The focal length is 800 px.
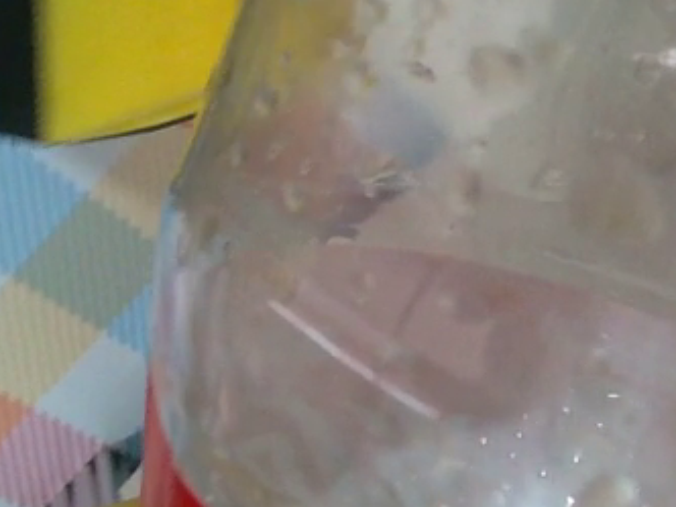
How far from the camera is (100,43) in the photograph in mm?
131

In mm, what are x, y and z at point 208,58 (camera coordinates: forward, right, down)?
(122, -19, -29)

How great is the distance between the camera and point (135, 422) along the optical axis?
2.425ft

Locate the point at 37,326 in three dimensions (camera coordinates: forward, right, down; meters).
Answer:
(0.671, -0.238, 0.058)

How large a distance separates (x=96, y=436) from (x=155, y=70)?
25.97 inches

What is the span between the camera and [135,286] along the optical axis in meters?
0.685

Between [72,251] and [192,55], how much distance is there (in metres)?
0.564

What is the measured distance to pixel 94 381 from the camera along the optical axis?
709mm

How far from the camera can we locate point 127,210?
0.656 m

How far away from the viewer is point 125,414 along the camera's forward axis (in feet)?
2.401

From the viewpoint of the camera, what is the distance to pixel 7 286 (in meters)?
0.649

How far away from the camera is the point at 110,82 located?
0.431 feet

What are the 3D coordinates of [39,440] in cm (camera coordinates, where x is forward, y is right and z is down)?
(71.4, -25.1, 15.9)

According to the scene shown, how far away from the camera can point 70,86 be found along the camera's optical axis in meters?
0.136
